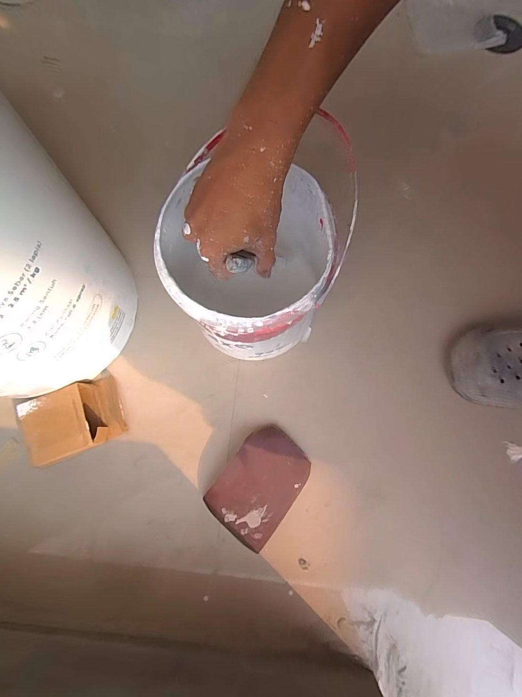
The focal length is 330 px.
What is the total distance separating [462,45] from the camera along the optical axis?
60.3 cm

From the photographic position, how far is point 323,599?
16.14 inches

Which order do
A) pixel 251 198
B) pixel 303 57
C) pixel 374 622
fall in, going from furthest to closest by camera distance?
1. pixel 374 622
2. pixel 251 198
3. pixel 303 57

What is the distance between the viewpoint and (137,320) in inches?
19.81

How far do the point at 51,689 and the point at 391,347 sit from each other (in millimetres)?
564

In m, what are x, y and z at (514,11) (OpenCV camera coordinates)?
(0.485, -0.645, 0.619)

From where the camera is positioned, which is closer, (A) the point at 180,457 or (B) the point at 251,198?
(B) the point at 251,198

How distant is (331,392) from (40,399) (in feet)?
1.312

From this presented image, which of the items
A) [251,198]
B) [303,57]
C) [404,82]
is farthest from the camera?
[404,82]

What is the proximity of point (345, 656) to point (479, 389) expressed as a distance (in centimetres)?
36.2

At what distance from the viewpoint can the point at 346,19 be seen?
19.7cm

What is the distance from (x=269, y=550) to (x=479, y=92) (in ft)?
2.778

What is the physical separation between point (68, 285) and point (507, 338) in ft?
1.768

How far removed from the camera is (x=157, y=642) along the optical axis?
1.336ft

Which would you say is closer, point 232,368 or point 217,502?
point 217,502

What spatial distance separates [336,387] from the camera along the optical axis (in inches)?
19.60

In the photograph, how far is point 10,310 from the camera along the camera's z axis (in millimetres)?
279

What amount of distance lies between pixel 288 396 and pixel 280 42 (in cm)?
37.9

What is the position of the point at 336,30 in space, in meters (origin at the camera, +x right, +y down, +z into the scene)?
(0.047, -0.195, 0.200)

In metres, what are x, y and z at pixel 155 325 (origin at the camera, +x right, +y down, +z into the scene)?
(-0.158, -0.035, 0.502)

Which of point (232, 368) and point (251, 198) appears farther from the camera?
point (232, 368)

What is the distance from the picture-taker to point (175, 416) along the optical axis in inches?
18.61

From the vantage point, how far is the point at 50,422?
0.440 m
